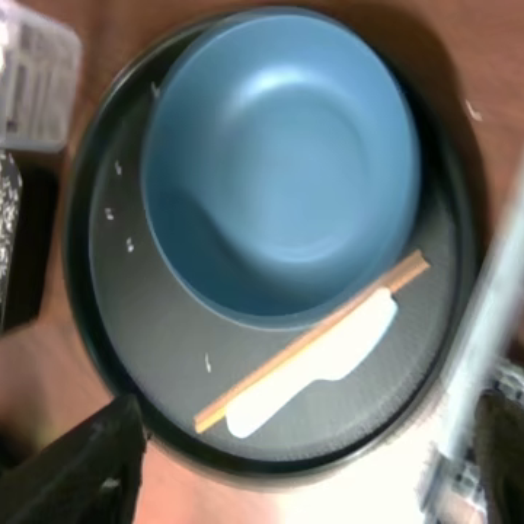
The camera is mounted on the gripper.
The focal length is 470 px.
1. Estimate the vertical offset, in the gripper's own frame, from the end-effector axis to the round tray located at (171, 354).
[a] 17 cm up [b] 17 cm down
[b]
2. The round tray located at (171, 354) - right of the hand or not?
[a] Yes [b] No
[b]
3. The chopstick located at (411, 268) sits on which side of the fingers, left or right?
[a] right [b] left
[a]
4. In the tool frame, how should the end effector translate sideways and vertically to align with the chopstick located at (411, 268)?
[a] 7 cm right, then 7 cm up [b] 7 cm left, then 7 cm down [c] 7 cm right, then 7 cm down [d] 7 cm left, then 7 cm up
[c]
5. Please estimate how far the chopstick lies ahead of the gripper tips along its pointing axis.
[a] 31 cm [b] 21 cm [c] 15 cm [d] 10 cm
[b]
